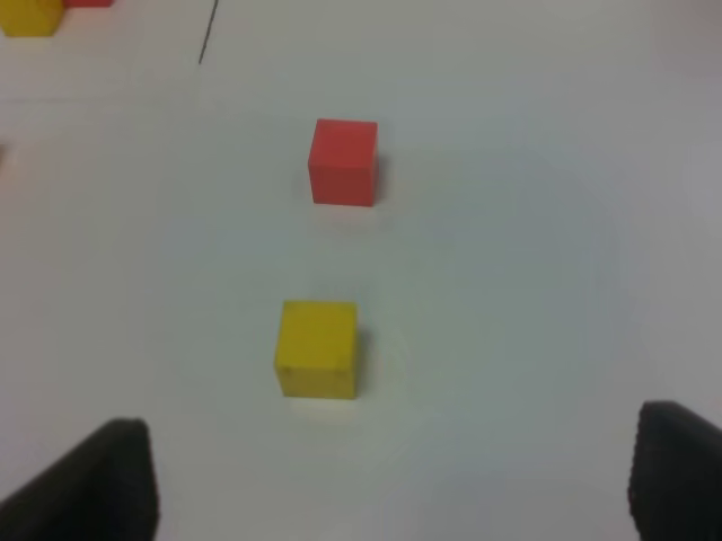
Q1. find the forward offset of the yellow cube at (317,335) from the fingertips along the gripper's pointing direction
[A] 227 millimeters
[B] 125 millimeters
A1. A

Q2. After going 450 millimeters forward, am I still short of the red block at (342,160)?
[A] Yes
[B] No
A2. B

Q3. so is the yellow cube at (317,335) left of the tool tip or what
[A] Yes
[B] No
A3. A

